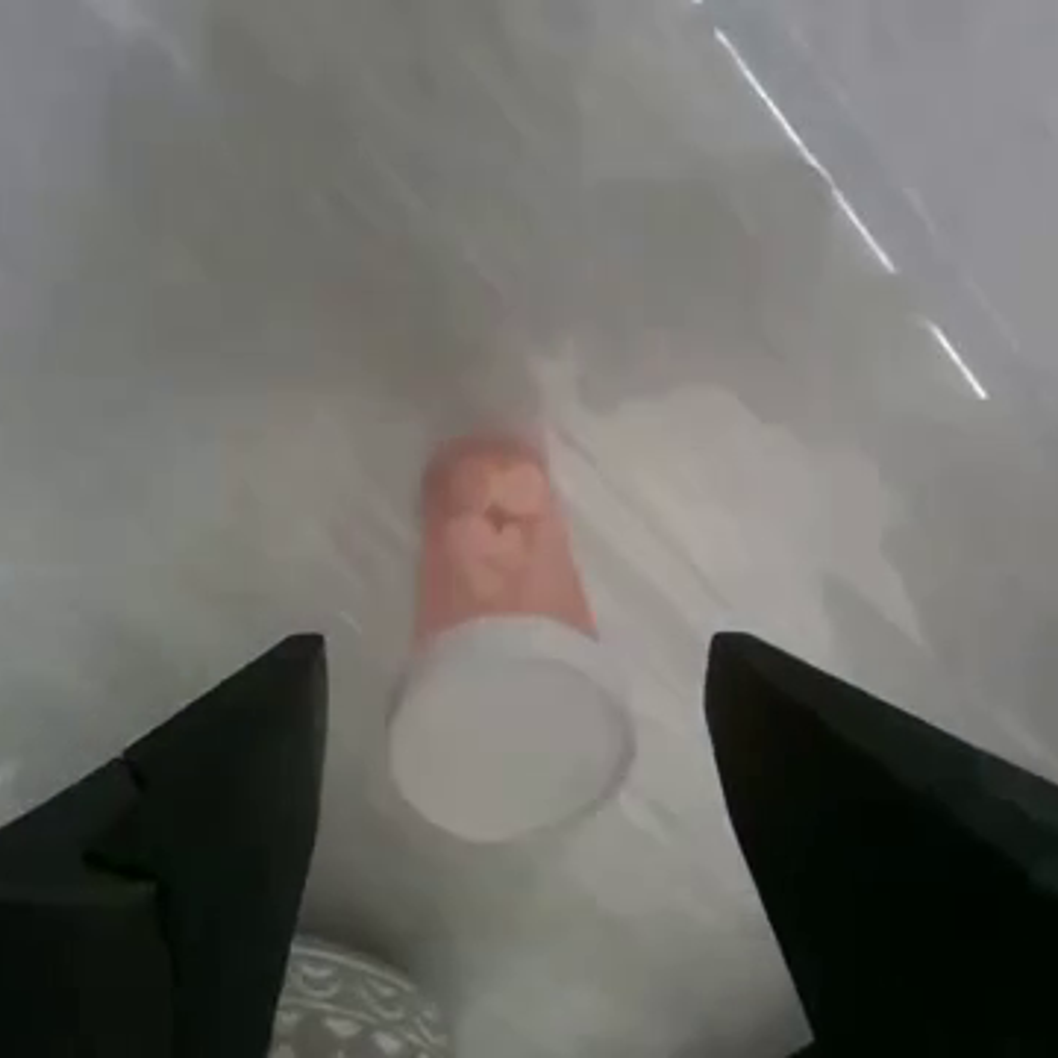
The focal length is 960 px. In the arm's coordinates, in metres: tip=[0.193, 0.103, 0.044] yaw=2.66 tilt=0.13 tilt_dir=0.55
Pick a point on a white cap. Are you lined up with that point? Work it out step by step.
White cap: at (509, 724)
Going straight down, the gripper lands at: (540, 683)
Gap right in the image: about -0.004 m
Gap up in the image: about -0.002 m
Image right, in the arm's axes = (cos(yaw), sin(yaw)) = (cos(2.66), sin(2.66)) = (-0.886, 0.463)
Image up, in the arm's axes = (-sin(yaw), cos(yaw)) = (-0.463, -0.886)
Move = gap right * image right + gap up * image up = -0.004 * (-0.886, 0.463) + (-0.002) * (-0.463, -0.886) = (0.004, 0.000) m
Target = tip + move = (0.193, 0.103) + (0.004, 0.000) = (0.197, 0.103) m
Length of the move = sqrt(0.004^2 + 0.000^2) = 0.004 m
Lined up (within 0.02 m)? 0.004 < 0.02, so yes
